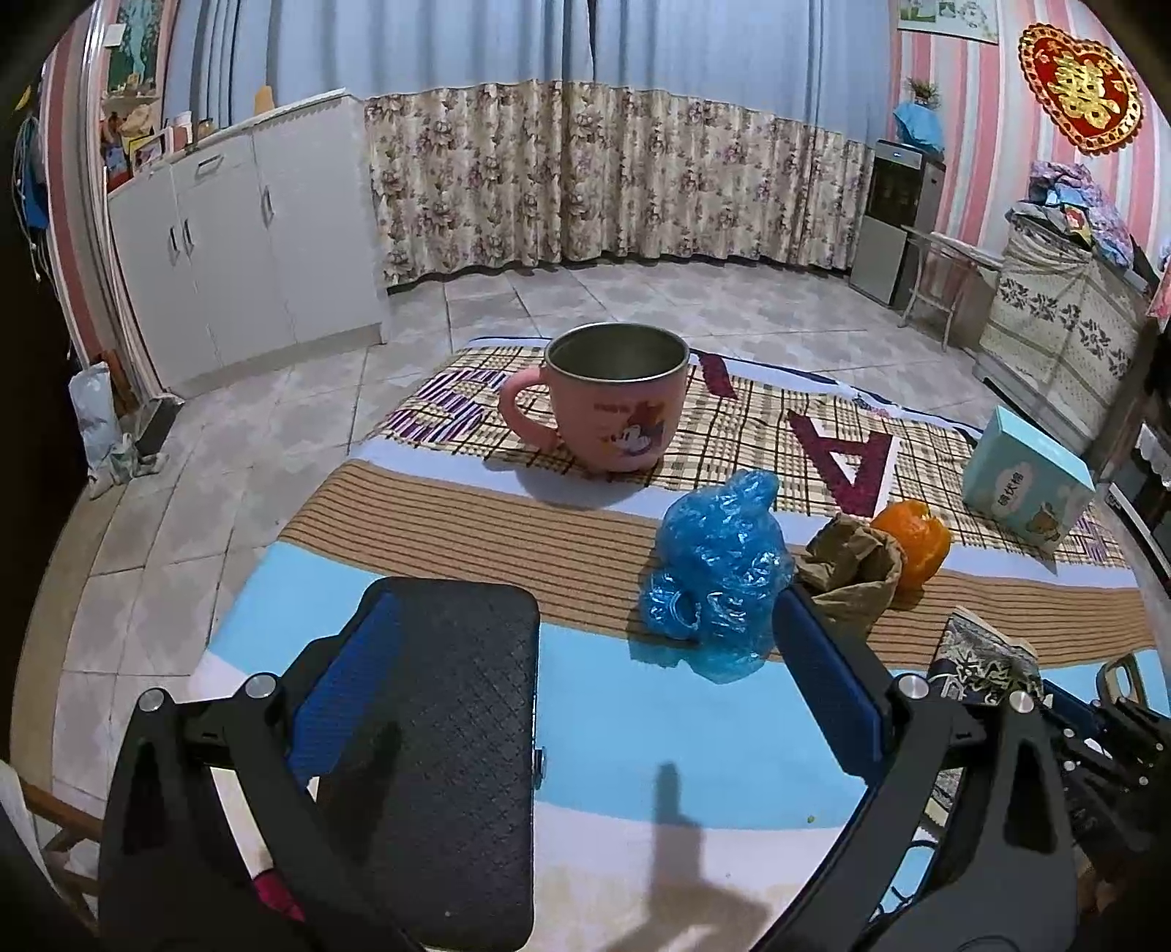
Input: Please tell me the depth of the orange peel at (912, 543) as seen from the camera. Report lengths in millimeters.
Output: It's 181 mm away.
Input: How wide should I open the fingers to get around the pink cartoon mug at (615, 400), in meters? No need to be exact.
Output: Looks like 0.09 m.
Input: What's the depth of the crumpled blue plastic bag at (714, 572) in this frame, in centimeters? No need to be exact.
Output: Its depth is about 17 cm.
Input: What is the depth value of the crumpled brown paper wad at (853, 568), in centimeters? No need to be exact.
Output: About 18 cm.
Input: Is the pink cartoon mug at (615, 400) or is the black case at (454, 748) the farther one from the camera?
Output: It would be the pink cartoon mug.
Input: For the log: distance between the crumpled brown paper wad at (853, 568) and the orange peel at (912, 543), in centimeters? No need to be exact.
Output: approx 4 cm
